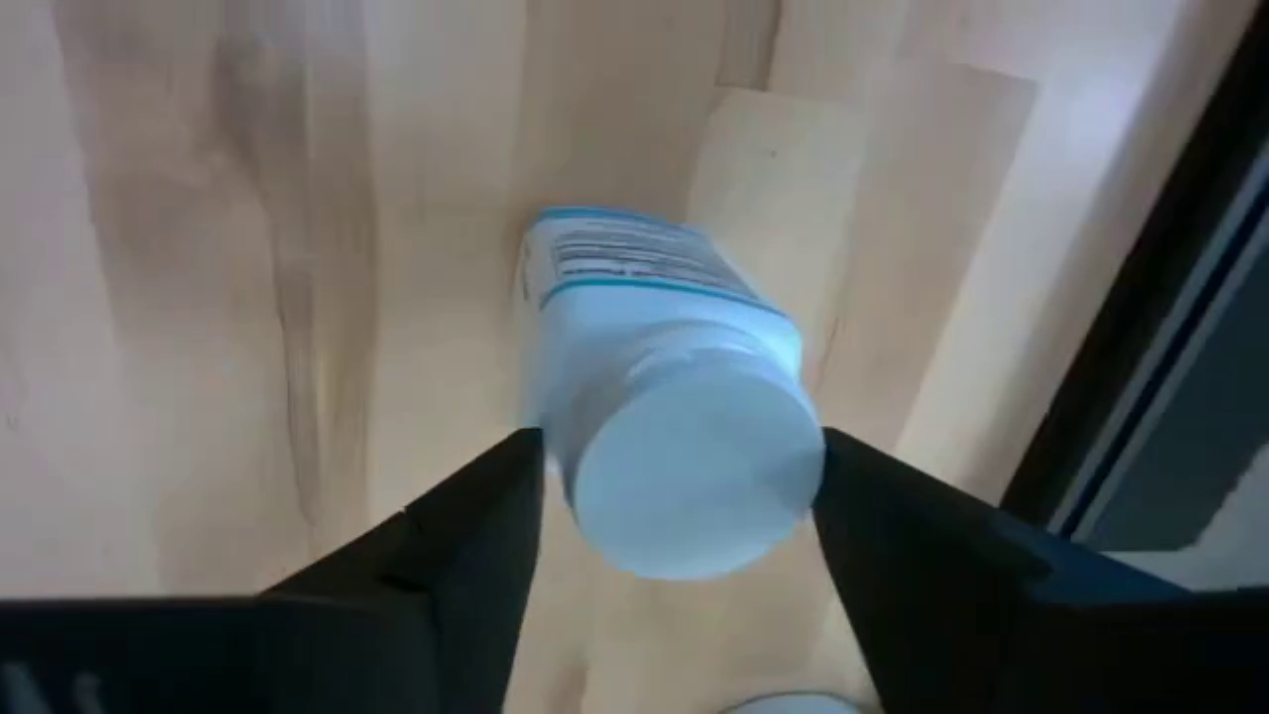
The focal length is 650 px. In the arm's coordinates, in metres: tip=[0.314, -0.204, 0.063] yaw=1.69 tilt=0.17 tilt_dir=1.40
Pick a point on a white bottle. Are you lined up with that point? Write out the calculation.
White bottle: at (665, 405)
Going straight down, the gripper lands at: (692, 464)
Error right in the picture ~ -0.008 m
Error up in the picture ~ 0.019 m
Picture right, in the arm's axes = (cos(yaw), sin(yaw)) = (cos(1.69), sin(1.69)) = (-0.119, 0.993)
Picture up, in the arm's axes = (-sin(yaw), cos(yaw)) = (-0.993, -0.119)
Move = error right * picture right + error up * picture up = -0.008 * (-0.119, 0.993) + 0.019 * (-0.993, -0.119) = (-0.018, -0.010) m
Goal = tip + move = (0.314, -0.204) + (-0.018, -0.010) = (0.296, -0.214) m
Length of the move = sqrt((-0.018)**2 + (-0.010)**2) = 0.021 m
Lined up (within 0.02 m)? 0.021 >= 0.02, so no
